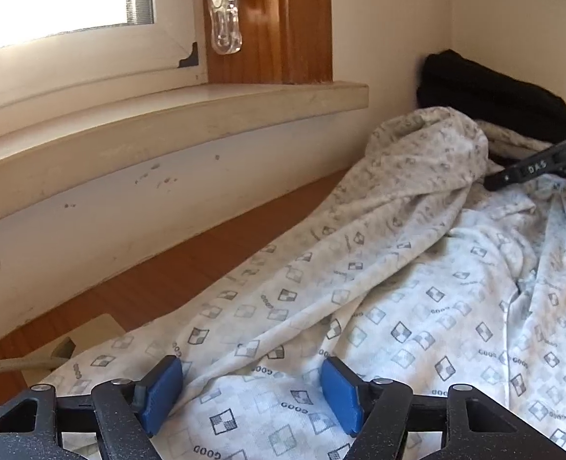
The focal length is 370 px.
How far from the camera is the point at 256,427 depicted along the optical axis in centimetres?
11.7

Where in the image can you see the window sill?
(147, 110)

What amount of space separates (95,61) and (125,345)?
0.25 metres

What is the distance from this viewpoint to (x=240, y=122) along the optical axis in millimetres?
250

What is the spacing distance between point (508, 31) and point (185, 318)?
89.4 centimetres

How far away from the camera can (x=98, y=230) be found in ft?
0.73

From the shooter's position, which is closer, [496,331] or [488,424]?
[488,424]

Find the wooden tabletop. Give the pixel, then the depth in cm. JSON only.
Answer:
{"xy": [166, 286], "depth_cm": 23.4}

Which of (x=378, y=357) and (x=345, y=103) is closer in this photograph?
(x=378, y=357)

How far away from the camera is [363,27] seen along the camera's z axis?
416 millimetres

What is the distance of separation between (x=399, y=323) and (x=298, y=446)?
8.2 centimetres

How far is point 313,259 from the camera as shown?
207 mm

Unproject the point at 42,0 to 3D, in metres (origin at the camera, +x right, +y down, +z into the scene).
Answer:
(-0.207, -0.219, 0.230)

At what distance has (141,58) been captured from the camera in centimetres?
30.4

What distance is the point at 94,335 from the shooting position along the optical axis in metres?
0.18

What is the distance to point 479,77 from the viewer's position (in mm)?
543

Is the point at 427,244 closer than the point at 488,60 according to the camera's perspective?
Yes

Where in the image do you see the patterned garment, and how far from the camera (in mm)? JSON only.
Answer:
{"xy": [416, 315], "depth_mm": 172}

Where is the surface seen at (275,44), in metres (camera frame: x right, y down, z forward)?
(-0.003, -0.172, 0.308)

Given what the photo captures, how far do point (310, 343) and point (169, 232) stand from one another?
16.2 cm
